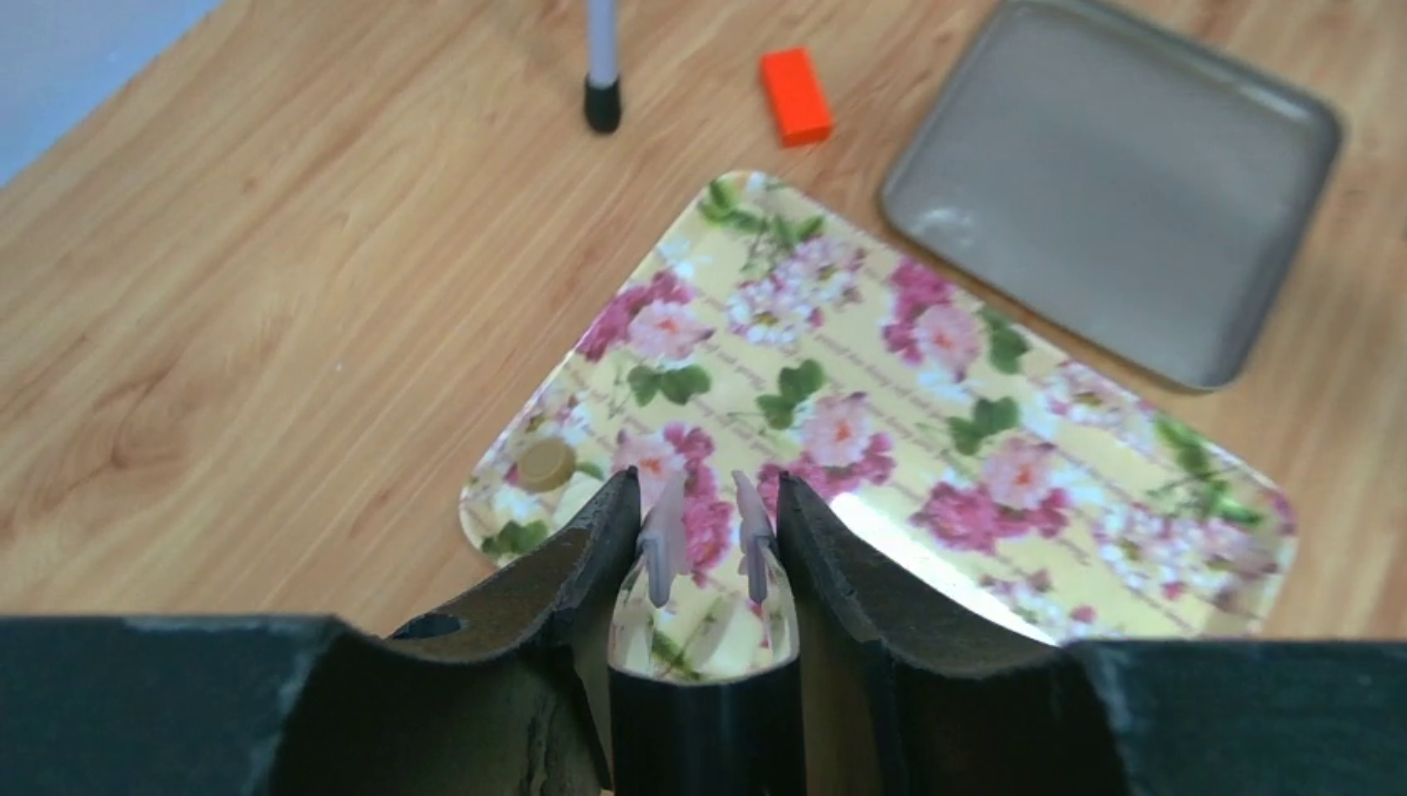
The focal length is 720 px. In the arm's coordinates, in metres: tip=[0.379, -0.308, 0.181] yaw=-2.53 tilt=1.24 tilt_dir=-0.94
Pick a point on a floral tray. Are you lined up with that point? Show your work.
Floral tray: at (783, 352)
Spot straight below the gripper: (721, 577)
Gap right in the picture ~ 0.028 m
Gap up in the picture ~ 0.100 m
Picture right, in the arm's axes = (cos(yaw), sin(yaw)) = (cos(-2.53), sin(-2.53)) = (-0.819, -0.574)
Picture up, in the arm's axes = (-sin(yaw), cos(yaw)) = (0.574, -0.819)
Move = gap right * picture right + gap up * picture up = 0.028 * (-0.819, -0.574) + 0.100 * (0.574, -0.819) = (0.034, -0.098) m
Goal = tip + move = (0.379, -0.308) + (0.034, -0.098) = (0.413, -0.406) m
Distance to move = sqrt(0.034**2 + (-0.098)**2) = 0.104 m
Lined up (within 0.02 m)? 0.104 >= 0.02, so no
